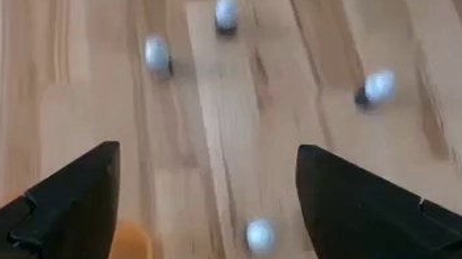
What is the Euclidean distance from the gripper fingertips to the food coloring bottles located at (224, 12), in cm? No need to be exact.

23 cm

